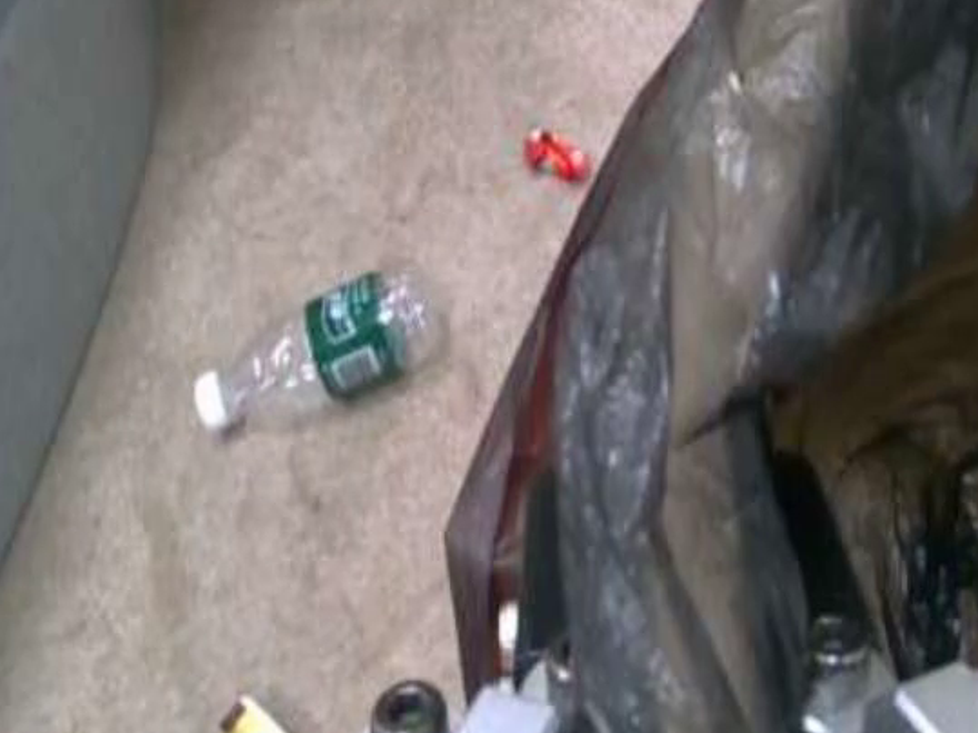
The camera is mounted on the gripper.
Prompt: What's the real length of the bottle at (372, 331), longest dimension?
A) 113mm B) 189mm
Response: B

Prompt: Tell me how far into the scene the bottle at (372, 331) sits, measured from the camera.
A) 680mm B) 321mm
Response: A

